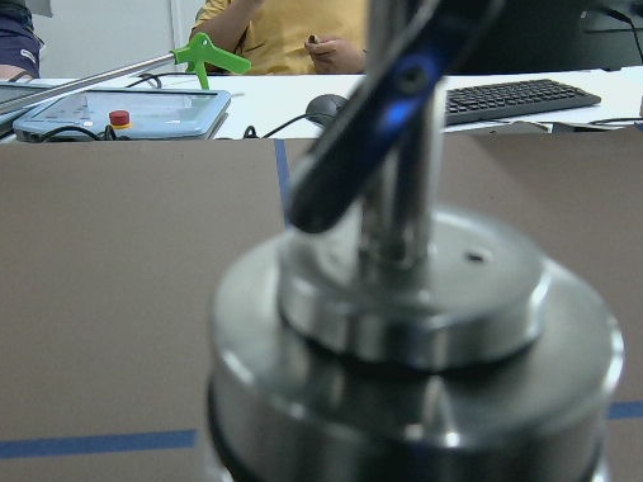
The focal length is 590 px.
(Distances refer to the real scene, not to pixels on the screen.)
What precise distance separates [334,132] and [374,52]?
2.1 cm

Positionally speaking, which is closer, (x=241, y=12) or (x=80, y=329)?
(x=80, y=329)

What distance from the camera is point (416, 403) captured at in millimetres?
146

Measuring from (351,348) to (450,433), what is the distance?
31mm

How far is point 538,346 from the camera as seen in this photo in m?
0.168

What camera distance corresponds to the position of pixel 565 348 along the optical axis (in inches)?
6.78

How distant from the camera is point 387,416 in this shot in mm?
143

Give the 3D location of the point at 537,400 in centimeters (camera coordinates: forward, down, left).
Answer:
(15.4, 4.1, -5.6)

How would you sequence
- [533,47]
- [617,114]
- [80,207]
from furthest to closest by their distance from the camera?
1. [617,114]
2. [533,47]
3. [80,207]

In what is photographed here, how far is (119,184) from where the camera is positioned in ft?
1.651

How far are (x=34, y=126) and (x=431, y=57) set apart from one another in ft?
2.789

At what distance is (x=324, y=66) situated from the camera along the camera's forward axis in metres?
1.398

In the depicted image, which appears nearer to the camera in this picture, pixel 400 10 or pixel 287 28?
pixel 400 10

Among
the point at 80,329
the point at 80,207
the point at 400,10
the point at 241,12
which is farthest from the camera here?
the point at 241,12

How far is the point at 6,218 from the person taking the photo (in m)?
0.440

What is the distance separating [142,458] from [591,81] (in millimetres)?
1253

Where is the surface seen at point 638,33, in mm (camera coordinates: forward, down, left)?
(782, -269, -411)

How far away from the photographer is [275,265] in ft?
0.579

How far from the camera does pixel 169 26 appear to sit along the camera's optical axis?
2.275 metres

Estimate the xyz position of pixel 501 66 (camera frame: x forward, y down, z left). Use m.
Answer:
(0.742, -0.217, -0.223)

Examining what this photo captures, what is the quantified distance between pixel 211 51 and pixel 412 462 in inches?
39.01

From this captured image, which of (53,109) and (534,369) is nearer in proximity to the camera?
(534,369)

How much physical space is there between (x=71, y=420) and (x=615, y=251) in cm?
37.4
